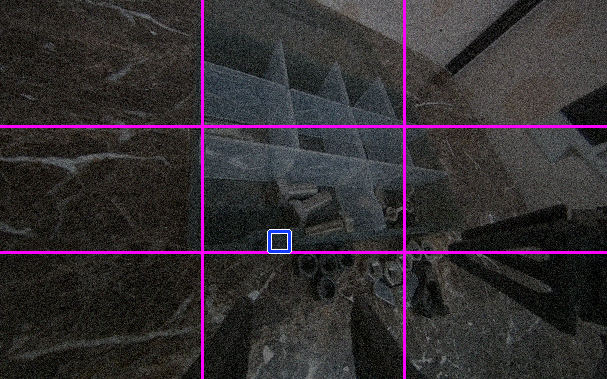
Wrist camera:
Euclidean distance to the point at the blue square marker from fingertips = 5.8 cm.
